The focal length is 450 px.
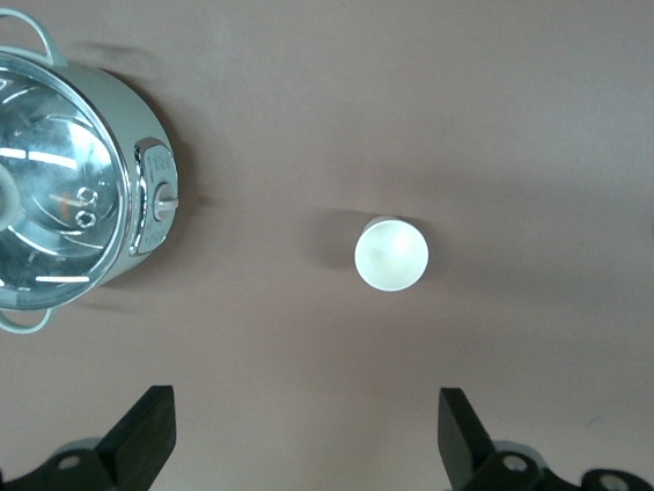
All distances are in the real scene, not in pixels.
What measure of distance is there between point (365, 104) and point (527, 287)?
0.993 ft

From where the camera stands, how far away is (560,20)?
481 millimetres

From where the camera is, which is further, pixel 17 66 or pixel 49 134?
pixel 49 134

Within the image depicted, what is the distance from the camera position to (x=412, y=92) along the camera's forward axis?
507 mm

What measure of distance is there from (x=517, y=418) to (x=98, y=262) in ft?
1.829

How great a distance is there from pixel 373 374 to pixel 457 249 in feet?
0.659

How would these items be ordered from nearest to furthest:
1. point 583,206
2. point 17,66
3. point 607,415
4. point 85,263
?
point 17,66 < point 85,263 < point 583,206 < point 607,415

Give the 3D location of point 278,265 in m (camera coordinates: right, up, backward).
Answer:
(-0.061, -0.025, -0.567)

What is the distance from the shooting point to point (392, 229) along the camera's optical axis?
1.554ft

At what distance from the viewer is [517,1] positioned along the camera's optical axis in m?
0.478

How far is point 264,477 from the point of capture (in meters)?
0.649

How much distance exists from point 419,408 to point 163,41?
559 millimetres

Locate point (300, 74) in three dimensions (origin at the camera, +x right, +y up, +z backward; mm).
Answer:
(-30, 194, -508)

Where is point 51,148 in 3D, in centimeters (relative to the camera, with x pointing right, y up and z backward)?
(-30.2, 10.6, -49.3)

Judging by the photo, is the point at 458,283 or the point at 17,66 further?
the point at 458,283

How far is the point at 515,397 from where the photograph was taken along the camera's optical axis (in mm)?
599

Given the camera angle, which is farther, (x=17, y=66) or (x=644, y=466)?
(x=644, y=466)

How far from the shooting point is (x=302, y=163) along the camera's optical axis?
53.3cm

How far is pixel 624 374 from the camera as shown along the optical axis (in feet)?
1.914

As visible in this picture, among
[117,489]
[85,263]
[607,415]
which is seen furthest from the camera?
[607,415]

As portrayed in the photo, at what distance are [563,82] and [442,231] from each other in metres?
0.214

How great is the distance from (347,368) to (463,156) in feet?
1.013

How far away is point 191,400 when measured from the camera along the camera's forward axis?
622 mm
